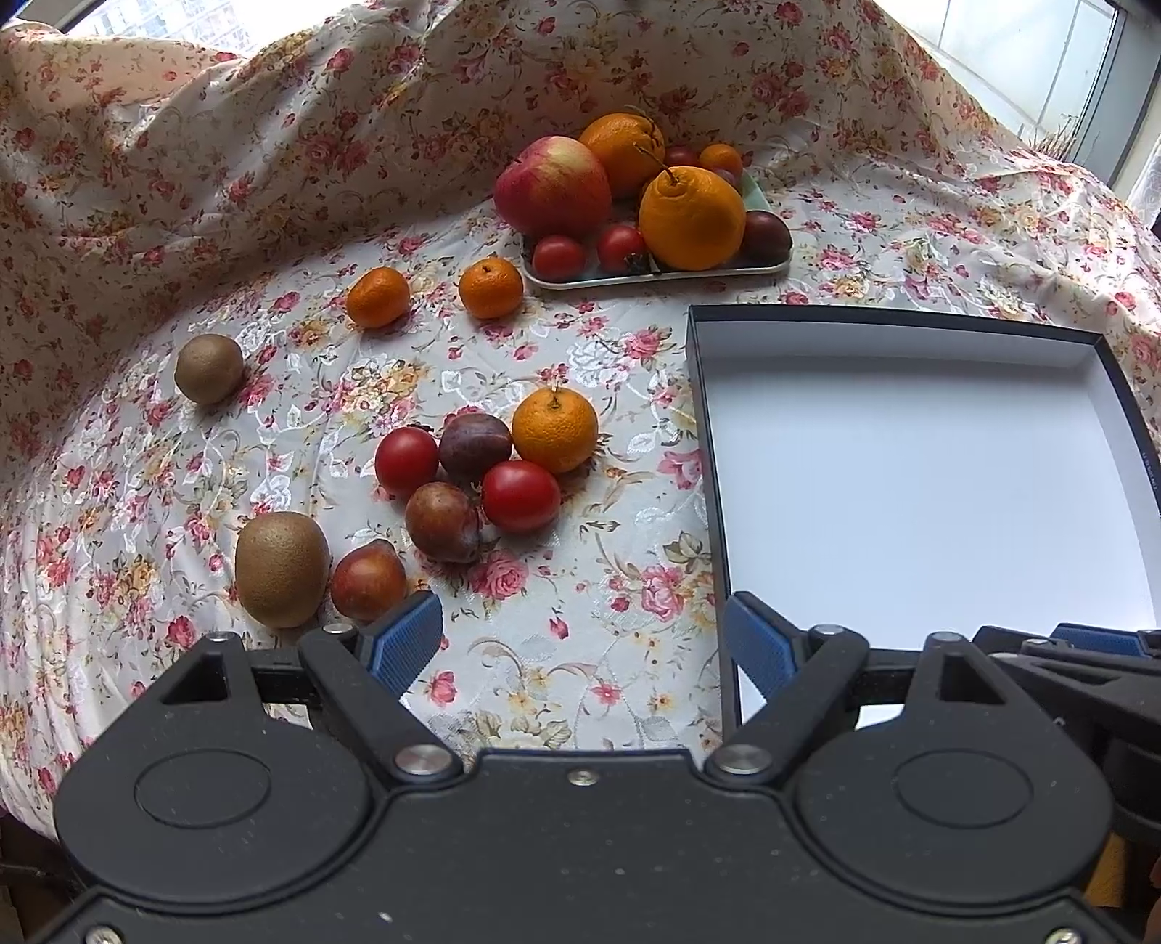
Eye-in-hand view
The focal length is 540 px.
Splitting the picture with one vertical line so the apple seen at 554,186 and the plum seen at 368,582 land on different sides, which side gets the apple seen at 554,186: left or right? right
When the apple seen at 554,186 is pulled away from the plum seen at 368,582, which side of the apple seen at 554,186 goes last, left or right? left
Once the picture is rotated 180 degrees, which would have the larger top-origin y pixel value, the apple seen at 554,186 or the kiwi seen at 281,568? the apple
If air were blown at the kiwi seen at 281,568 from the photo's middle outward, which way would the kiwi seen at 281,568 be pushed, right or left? left
